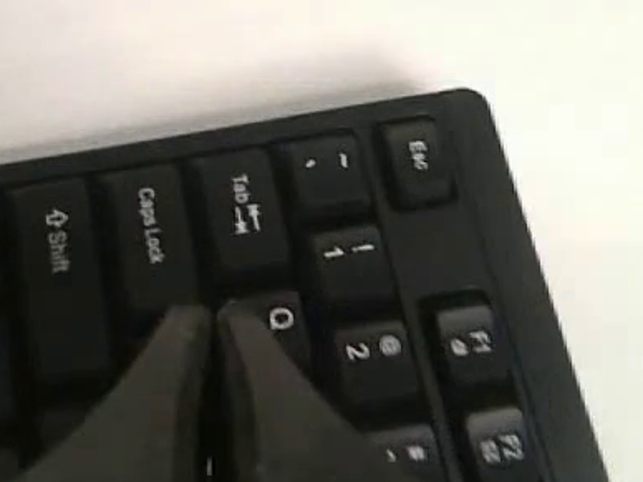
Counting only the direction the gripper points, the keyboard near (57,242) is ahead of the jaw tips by 5.1 cm.
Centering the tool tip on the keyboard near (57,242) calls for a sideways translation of 3.1 cm to the left.
